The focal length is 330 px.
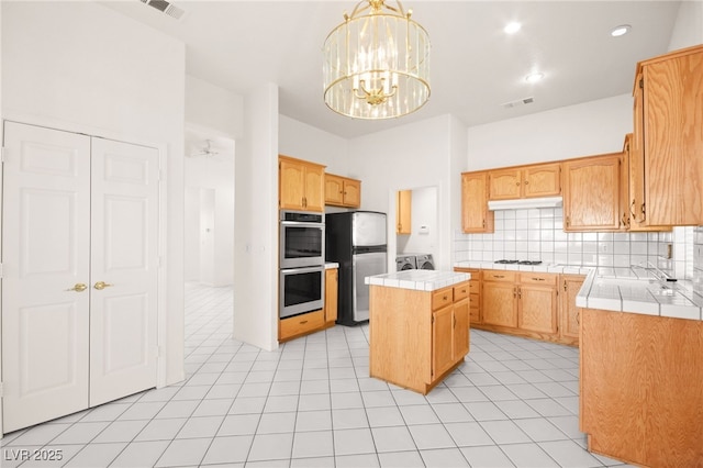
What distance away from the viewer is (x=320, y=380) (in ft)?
9.45

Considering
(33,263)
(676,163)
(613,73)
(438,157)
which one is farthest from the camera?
(438,157)

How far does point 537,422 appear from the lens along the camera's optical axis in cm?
222

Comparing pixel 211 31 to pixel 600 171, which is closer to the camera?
pixel 211 31

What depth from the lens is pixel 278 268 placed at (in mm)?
3783

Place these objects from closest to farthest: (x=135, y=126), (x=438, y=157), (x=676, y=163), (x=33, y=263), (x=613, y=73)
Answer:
(x=676, y=163), (x=33, y=263), (x=135, y=126), (x=613, y=73), (x=438, y=157)

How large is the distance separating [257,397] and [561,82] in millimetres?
4449

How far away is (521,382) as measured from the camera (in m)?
2.81

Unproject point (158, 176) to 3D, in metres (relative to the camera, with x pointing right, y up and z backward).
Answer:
(-1.61, 0.48, -2.74)

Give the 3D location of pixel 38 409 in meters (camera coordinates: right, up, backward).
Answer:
(-2.08, -1.17, -2.18)

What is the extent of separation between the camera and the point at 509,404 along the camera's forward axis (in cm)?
244

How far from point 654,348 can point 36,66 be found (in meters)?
4.12

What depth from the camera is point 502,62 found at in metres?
3.27

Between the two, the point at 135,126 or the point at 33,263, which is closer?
the point at 33,263

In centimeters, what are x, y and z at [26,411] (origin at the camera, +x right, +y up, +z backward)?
(-211, -115, -213)

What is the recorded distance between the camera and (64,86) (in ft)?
7.54

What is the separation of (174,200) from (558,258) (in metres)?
4.61

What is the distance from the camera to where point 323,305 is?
442cm

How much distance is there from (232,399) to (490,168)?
14.2 feet

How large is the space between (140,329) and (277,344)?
4.77ft

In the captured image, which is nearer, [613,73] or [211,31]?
[211,31]

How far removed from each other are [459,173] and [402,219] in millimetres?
1741

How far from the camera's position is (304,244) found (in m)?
4.14
